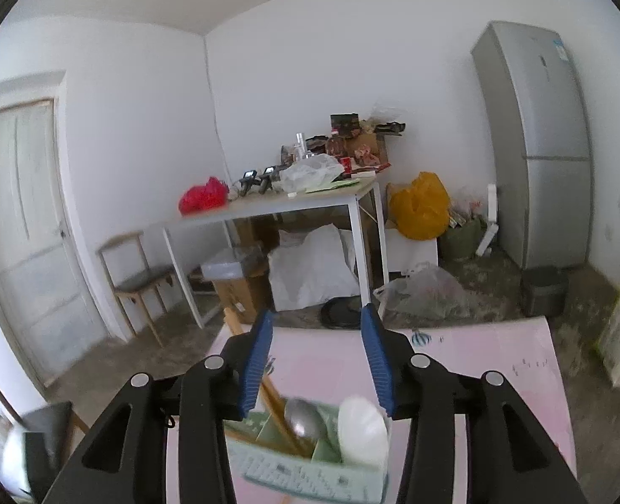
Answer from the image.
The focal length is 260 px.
Need the closer of the spot at (528, 229) and the spot at (344, 217) to the camera.
the spot at (528, 229)
Can you see the white side table?
yes
I'd like the distance from the camera to the holder.
roughly 0.15 meters
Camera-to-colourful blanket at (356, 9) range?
not in this picture
Would you say the spot at (134, 73) sits under 1 meter away from the camera?
no
